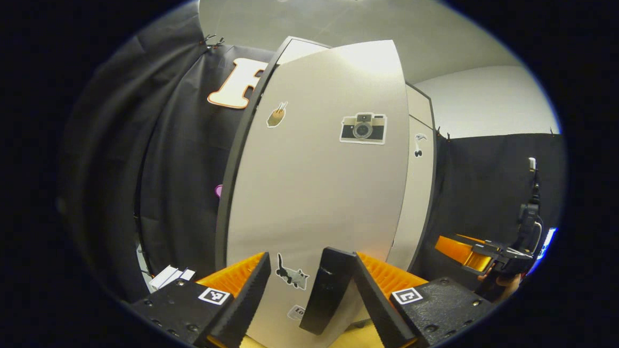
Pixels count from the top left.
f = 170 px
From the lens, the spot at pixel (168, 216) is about 17.4in away.
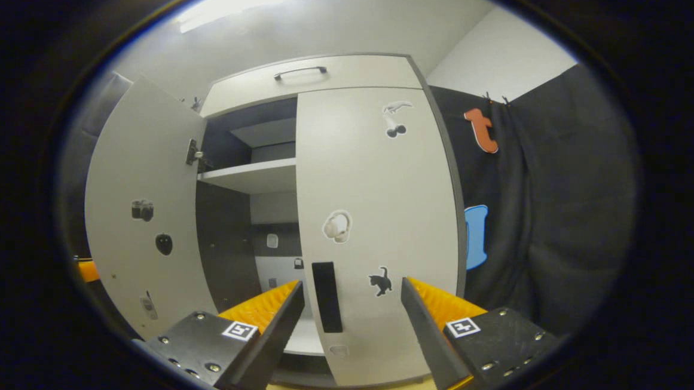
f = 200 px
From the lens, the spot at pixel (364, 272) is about 10.3in away.
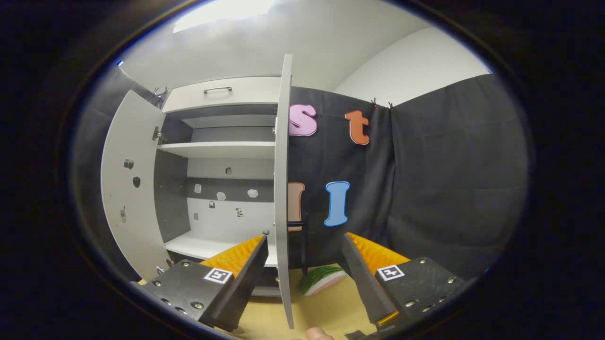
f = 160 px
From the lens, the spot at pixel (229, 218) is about 26.3in away.
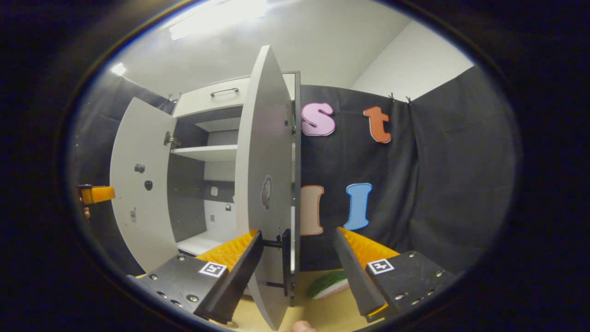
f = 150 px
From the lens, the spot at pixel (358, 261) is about 3.1in away.
